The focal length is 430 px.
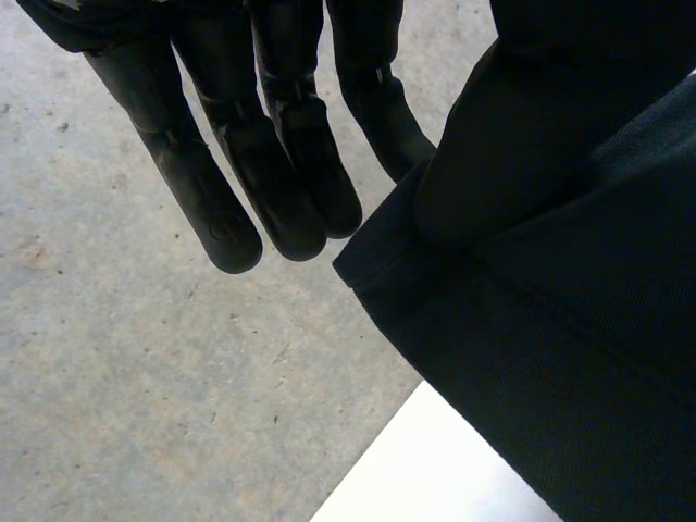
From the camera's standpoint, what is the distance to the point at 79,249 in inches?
17.79

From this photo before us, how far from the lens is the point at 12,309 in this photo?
1.419 ft

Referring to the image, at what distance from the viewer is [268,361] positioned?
47.2cm

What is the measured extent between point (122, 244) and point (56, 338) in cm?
11.6

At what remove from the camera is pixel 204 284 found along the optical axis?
47.1cm

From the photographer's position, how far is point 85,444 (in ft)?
1.406

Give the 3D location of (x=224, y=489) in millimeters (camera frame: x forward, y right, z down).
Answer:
(447, -131, 238)

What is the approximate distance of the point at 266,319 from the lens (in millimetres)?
478

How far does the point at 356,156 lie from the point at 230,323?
0.815ft

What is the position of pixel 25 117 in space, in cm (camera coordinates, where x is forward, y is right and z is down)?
(45.9, -35.1, -15.9)

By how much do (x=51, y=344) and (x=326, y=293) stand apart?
0.291 metres

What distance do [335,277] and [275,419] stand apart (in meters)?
0.170

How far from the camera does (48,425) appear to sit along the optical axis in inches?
16.72

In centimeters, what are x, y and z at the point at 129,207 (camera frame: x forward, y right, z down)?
(46.7, -24.1, -6.3)

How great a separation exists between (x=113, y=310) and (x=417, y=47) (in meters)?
0.490

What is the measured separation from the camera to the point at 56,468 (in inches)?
16.58

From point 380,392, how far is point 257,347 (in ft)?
0.489

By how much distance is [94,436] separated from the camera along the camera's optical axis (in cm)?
43.1
